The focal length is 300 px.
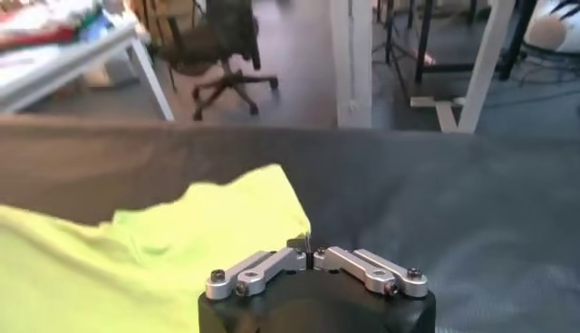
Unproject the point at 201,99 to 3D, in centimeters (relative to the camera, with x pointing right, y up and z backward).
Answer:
(-64.7, 52.0, -214.3)

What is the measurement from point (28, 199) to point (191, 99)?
197.3 centimetres

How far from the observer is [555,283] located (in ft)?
0.61

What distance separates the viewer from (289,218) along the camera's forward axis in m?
0.26

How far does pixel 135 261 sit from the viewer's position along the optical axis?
257 mm

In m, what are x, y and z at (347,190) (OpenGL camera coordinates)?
(0.050, -0.017, -0.267)

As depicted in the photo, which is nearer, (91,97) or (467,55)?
(467,55)

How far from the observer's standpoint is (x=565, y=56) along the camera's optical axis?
185.2cm

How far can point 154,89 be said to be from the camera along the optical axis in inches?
42.32

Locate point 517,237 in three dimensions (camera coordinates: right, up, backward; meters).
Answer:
(0.162, -0.047, -0.212)

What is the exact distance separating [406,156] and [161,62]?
295.7 centimetres

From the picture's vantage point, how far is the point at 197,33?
163.8cm

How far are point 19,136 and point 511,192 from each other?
612mm

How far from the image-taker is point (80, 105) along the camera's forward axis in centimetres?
236.0

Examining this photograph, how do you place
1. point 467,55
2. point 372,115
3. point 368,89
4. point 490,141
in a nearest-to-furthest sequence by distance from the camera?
point 490,141 → point 368,89 → point 372,115 → point 467,55

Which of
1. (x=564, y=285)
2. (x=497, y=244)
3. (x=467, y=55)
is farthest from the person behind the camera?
(x=467, y=55)

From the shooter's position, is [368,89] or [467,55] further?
[467,55]

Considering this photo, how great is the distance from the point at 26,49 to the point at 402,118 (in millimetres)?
1569

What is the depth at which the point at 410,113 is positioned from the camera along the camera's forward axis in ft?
5.46

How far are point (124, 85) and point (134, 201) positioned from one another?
8.703 ft

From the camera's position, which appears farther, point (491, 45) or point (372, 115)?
point (372, 115)

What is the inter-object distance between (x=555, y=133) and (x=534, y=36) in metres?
0.98

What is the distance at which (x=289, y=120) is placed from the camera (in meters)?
1.84
